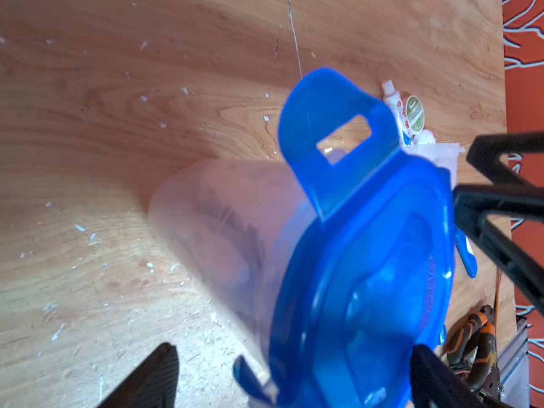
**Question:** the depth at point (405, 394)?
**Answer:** 9.0 cm

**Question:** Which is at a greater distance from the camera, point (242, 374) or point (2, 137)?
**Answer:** point (2, 137)

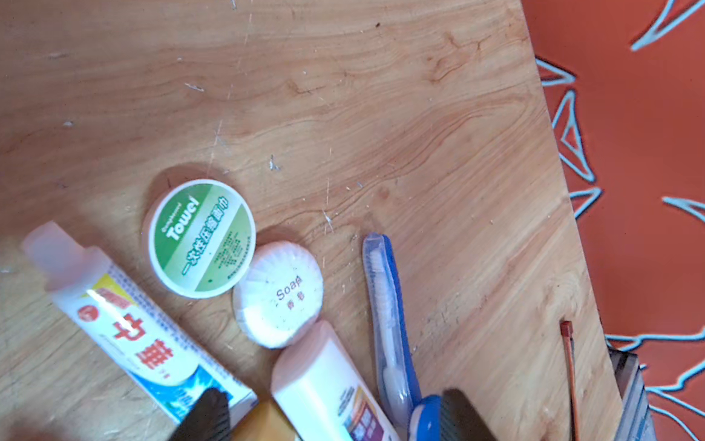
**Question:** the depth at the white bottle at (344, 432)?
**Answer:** 19.4 cm

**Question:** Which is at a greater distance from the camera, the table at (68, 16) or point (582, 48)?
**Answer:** point (582, 48)

